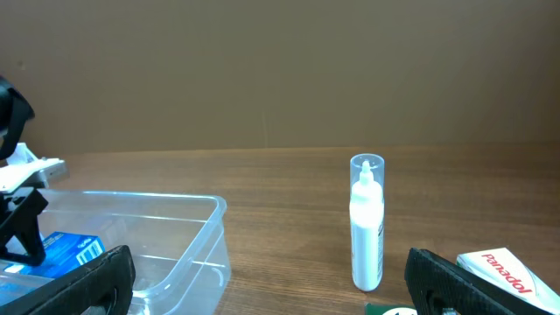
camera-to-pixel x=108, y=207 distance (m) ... 0.361
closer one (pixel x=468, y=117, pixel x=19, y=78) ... pixel x=468, y=117
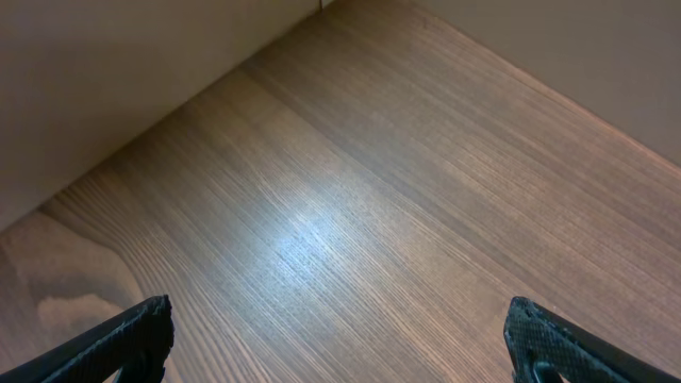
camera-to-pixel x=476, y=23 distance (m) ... 0.510
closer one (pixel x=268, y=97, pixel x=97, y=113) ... pixel x=97, y=113
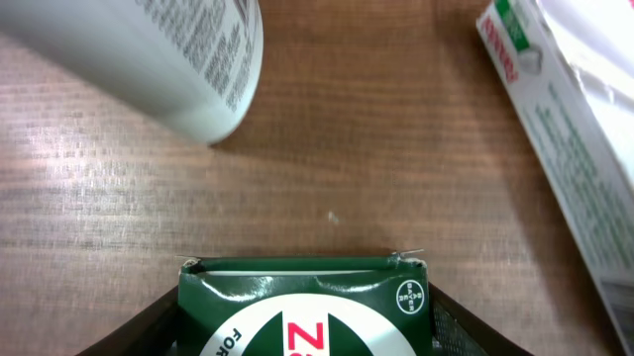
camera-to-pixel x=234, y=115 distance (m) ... 0.098
